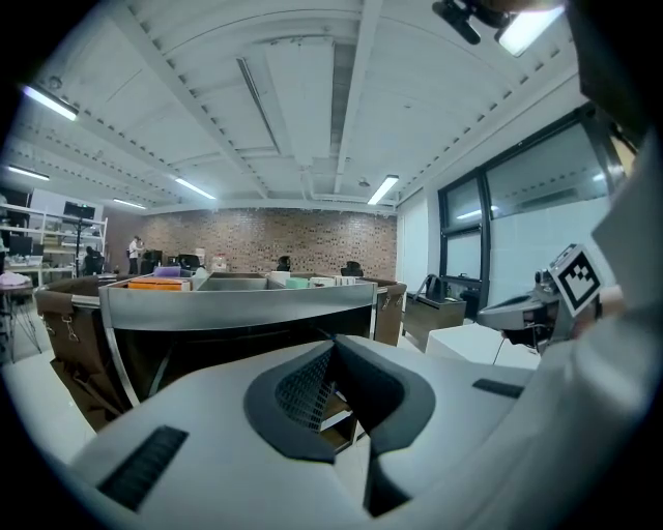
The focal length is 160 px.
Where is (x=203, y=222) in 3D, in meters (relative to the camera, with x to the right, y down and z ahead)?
(-3.558, -1.144, 3.510)

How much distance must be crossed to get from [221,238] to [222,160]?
2045 millimetres

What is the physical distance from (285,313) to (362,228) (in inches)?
148.33

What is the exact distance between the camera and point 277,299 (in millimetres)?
340

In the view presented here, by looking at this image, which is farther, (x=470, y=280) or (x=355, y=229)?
(x=355, y=229)

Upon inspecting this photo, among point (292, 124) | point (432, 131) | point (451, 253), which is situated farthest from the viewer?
point (451, 253)

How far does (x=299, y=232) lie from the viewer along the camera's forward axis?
3.753 meters

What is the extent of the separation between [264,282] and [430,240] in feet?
9.579

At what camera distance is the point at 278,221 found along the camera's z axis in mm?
3704

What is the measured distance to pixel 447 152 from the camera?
5.848 ft

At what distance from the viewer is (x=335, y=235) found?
3827 mm

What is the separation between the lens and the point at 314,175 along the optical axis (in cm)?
282.2

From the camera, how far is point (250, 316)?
307mm

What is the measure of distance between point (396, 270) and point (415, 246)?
103.8 cm

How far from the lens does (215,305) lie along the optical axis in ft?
0.868

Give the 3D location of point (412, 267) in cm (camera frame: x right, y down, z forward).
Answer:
(169.5, 8.6, 311.8)

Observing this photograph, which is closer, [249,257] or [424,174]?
[424,174]

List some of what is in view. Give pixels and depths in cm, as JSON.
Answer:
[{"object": "cart", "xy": [239, 301], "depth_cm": 29.3}]
